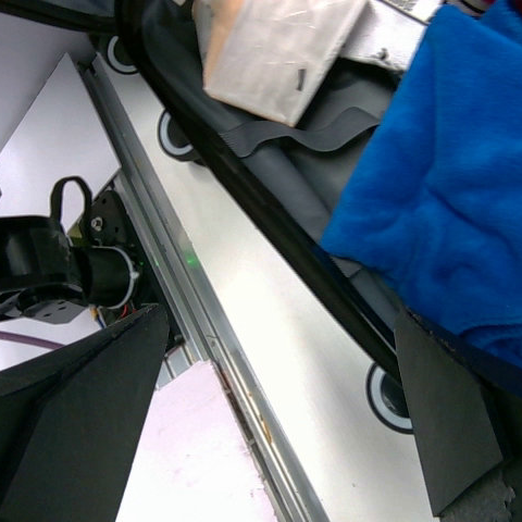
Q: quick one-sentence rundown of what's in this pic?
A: A wrist view between two dark gripper fingers shows an open dark bag or case with grey lining and items in it, on a pale surface beside a metal rail and some black robot hardware.
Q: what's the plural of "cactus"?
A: The plural of "cactus" is "cacti", though "cactuses" is also accepted.
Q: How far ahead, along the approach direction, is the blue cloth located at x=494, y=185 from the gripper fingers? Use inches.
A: The blue cloth located at x=494, y=185 is 2.6 in ahead.
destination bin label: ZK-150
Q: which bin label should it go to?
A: It should go to bin ZK-150.
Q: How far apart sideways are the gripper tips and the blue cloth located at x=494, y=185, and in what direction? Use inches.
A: That's 3.7 in right.
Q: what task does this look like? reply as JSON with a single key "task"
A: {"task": "packing or unpacking an open bag or case"}
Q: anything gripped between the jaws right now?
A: No, nothing gripped
